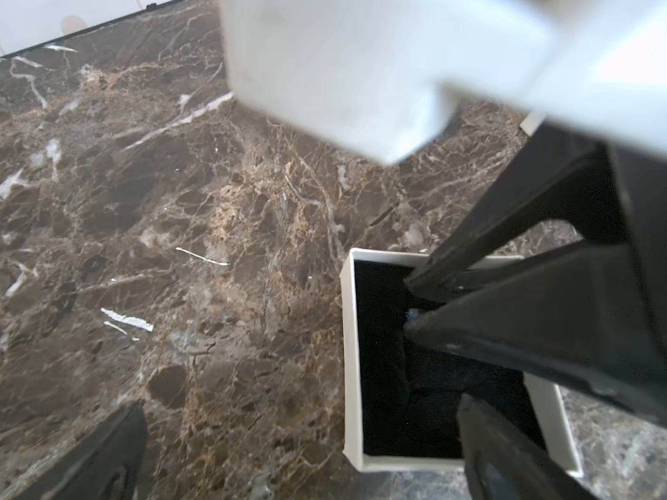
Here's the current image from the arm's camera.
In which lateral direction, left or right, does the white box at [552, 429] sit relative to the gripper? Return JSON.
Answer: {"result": "right"}
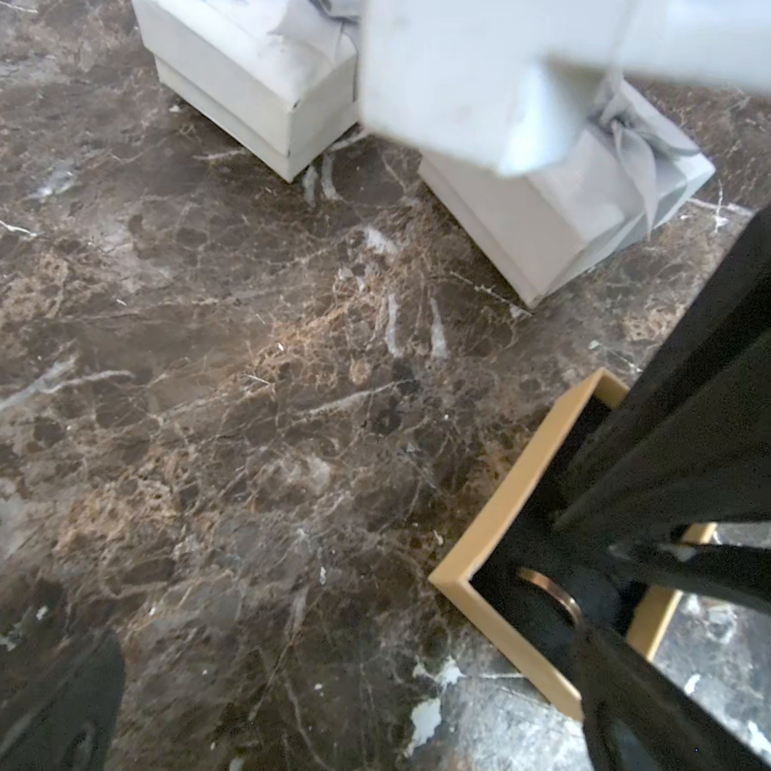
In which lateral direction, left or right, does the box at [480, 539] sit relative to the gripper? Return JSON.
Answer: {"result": "right"}
